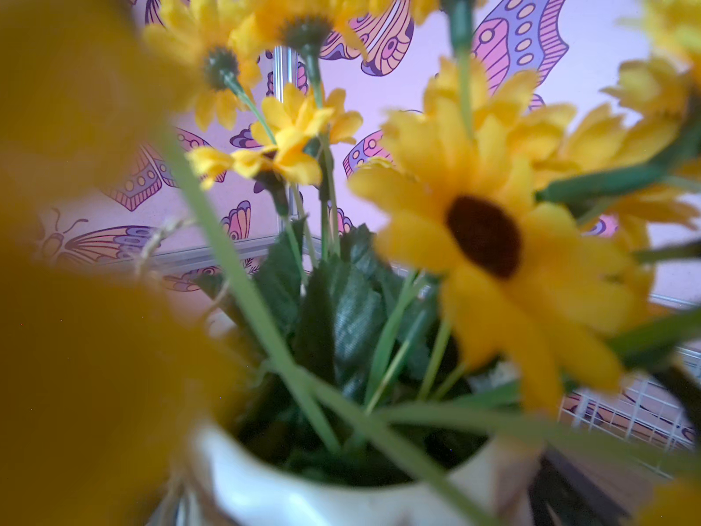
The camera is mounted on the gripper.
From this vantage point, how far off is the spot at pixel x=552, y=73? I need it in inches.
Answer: 12.5 inches
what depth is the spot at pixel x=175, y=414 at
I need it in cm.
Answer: 4.5 centimeters
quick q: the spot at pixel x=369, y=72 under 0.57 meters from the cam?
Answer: Yes
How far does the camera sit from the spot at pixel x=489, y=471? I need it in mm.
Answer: 67 millimeters
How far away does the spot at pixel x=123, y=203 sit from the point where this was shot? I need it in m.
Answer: 0.438 meters
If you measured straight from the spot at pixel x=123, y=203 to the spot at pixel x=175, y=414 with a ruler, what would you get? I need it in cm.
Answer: 51.2 centimeters
